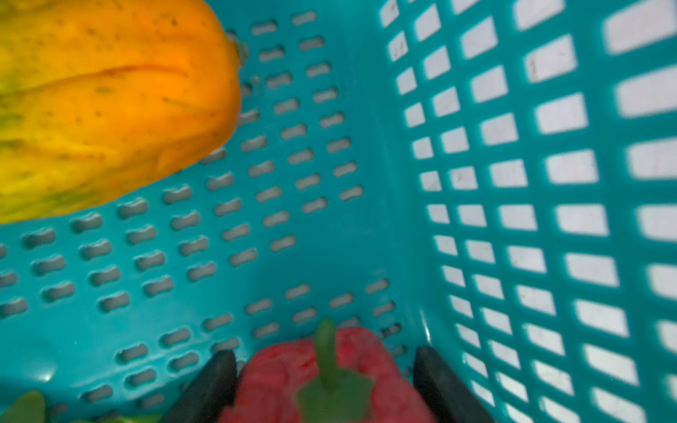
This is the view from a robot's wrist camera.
What's the camera's distance to pixel <465, 292>?
A) 48 millimetres B) 104 millimetres
B

What's the camera's distance to the red pepper at <270, 395>?
A) 44 millimetres B) 78 millimetres
B

What's the camera's distance to pixel <436, 331>?
A) 123 millimetres B) 84 millimetres
A

What's the camera's distance to pixel <410, 185>?
A) 236 millimetres B) 111 millimetres
B

What's the camera's distance to pixel <258, 282>?
A) 110 millimetres B) 200 millimetres
A

